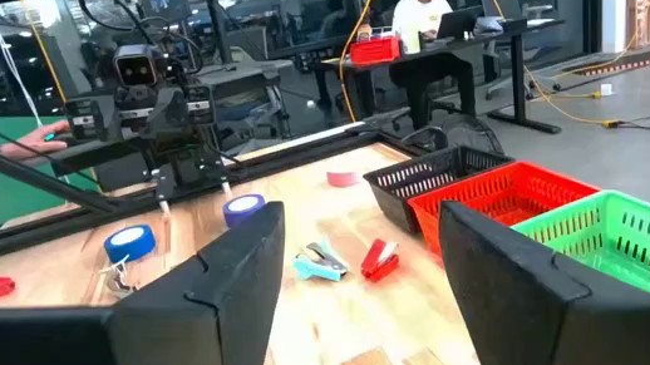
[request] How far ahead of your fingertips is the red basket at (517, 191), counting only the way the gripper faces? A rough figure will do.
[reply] About 32 centimeters
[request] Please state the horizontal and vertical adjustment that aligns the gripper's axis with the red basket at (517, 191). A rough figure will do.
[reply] 20 centimeters right, then 15 centimeters down
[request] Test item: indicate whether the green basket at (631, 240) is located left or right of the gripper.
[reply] Right
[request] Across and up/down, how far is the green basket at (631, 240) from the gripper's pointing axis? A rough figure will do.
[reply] 25 centimeters right, then 14 centimeters down
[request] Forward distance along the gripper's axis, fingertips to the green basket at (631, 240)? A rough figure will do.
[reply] About 20 centimeters
